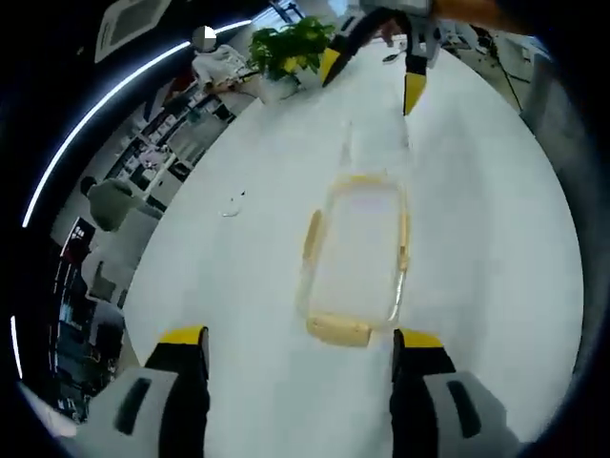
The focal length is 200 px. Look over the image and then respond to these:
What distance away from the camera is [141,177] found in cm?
379.0

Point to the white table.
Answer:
(496, 239)

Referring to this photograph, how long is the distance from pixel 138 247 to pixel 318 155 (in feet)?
3.88

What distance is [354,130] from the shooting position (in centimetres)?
34.0

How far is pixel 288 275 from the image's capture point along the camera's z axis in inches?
9.73

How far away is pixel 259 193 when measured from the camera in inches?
14.97

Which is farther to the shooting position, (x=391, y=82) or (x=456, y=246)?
(x=391, y=82)

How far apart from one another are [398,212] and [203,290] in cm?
33.3

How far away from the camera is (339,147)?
332 millimetres

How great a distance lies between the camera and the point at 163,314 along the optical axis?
0.36 m

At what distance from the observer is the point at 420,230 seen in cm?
18.8

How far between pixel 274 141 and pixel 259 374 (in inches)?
19.94

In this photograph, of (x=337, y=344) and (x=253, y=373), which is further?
(x=253, y=373)

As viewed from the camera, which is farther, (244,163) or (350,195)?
(244,163)

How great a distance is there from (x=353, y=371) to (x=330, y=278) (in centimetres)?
10.4

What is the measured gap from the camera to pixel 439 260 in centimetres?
16.3

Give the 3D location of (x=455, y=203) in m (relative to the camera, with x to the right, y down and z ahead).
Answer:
(0.174, -0.037, 0.178)

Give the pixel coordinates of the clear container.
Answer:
[355,256]

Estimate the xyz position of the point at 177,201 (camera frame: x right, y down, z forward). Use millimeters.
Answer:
(-521, -144, 720)
